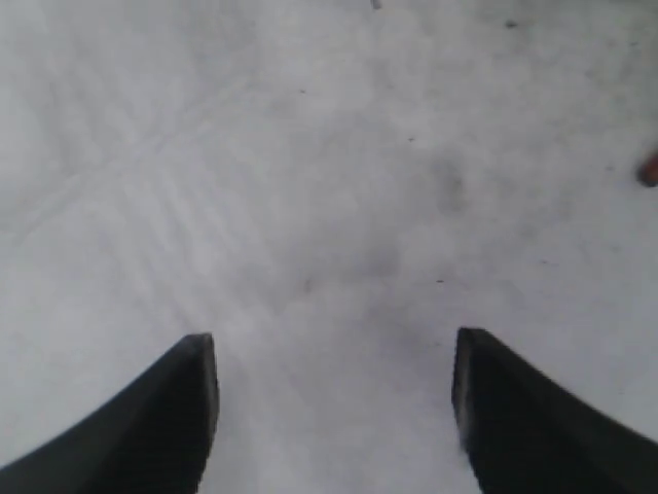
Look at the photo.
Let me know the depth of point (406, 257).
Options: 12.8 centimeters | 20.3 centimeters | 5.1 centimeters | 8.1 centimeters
20.3 centimeters
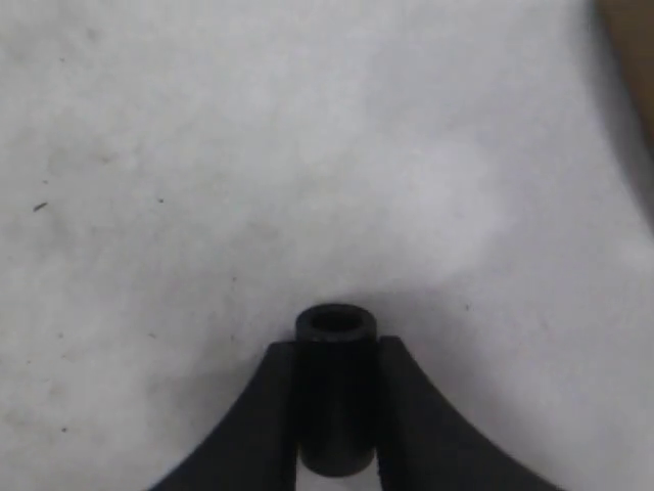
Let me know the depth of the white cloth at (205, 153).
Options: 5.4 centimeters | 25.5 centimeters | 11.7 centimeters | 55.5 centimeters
11.7 centimeters
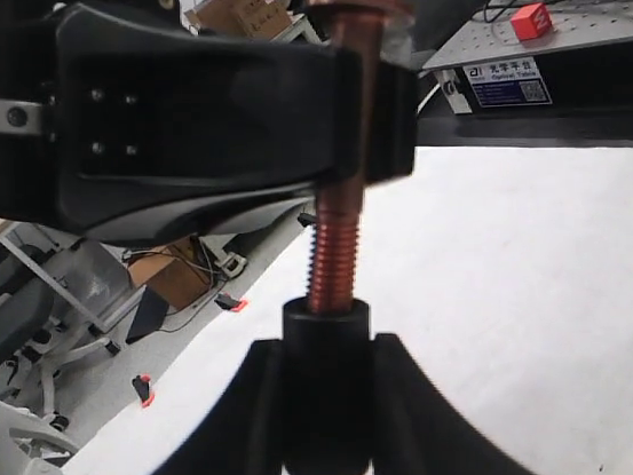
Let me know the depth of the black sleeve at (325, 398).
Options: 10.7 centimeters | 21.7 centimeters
10.7 centimeters
